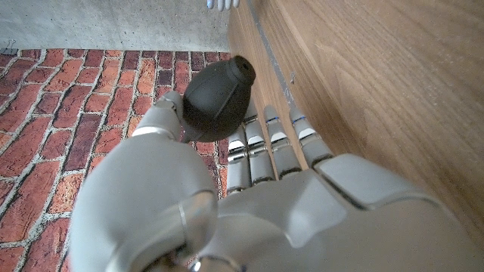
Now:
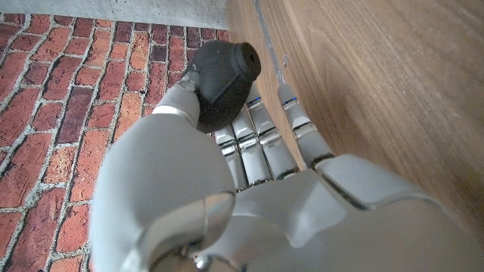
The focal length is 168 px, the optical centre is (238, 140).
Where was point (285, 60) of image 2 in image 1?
[292, 77]
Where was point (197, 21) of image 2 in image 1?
[200, 46]
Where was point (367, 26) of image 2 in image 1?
[381, 38]
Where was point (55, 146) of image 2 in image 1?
[62, 173]
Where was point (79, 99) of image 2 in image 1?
[87, 125]
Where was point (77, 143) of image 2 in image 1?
[84, 170]
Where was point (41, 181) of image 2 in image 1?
[46, 211]
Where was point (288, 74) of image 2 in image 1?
[296, 90]
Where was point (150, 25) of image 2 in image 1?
[156, 52]
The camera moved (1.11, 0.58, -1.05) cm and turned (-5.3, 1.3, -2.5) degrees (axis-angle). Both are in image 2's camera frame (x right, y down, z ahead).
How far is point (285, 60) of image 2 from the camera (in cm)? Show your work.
Match in image 1: (292, 77)
Lens distortion: small, but non-square pixels can throw off triangulation
Depth by eye ≈ 31.9 cm
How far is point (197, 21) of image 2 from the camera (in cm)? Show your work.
Match in image 1: (200, 46)
Lens distortion: small, but non-square pixels can throw off triangulation
Depth by eye ≈ 79.4 cm
